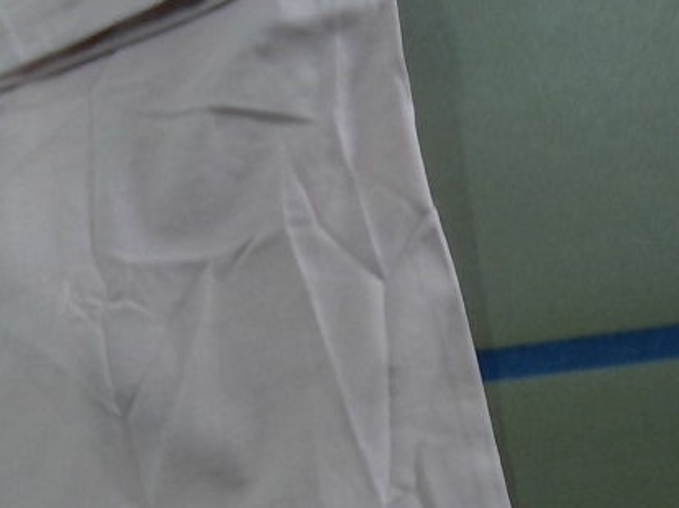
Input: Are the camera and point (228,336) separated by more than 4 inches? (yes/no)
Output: yes
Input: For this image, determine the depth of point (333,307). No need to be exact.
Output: about 9 inches
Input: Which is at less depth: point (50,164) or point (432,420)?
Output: point (432,420)
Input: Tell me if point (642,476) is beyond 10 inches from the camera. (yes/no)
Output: no
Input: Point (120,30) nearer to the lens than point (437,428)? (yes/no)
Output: no
